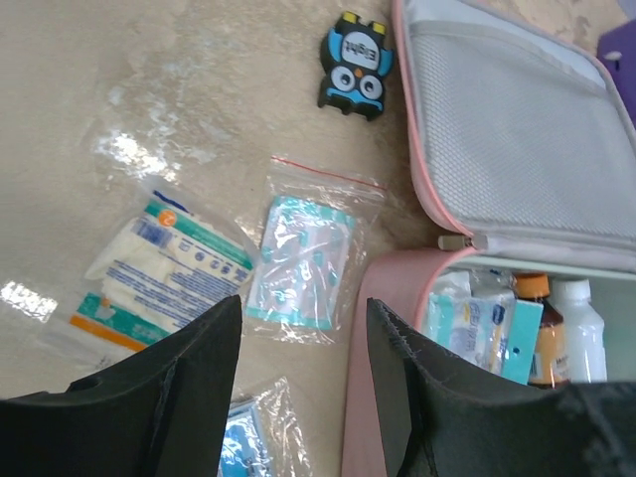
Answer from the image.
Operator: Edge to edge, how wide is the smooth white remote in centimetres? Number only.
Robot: can't see any smooth white remote
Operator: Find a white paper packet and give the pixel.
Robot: <164, 268>
